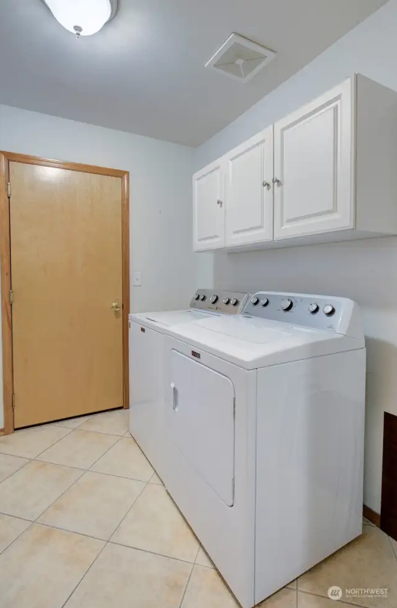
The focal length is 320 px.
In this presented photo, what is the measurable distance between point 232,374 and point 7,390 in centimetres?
198

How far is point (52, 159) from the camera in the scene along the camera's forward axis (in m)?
2.37

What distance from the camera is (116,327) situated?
2.69 m

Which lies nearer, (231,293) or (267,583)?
(267,583)

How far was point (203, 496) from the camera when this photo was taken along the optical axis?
51.5 inches

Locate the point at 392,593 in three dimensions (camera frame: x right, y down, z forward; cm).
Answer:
(72, 107, 117)

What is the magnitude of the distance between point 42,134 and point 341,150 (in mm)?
2140

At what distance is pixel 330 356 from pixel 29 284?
212 cm

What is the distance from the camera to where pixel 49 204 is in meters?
2.38

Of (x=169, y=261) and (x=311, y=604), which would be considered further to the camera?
(x=169, y=261)

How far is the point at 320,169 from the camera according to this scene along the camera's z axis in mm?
1301

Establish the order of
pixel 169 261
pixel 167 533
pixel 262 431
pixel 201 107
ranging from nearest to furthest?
pixel 262 431 → pixel 167 533 → pixel 201 107 → pixel 169 261

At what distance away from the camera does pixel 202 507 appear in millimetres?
1319

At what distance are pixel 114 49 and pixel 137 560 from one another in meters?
2.41

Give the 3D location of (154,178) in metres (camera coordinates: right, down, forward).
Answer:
(-0.39, -1.11, 2.78)

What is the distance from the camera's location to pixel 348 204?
120cm

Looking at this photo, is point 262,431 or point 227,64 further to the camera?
point 227,64

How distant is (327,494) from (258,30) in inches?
82.6

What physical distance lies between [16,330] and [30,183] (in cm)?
108

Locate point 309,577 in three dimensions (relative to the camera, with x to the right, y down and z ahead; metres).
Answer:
(0.43, 1.07, 1.24)

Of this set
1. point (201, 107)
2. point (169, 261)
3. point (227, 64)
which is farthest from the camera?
point (169, 261)

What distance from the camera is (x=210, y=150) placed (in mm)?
2736

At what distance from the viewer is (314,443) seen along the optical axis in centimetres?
120
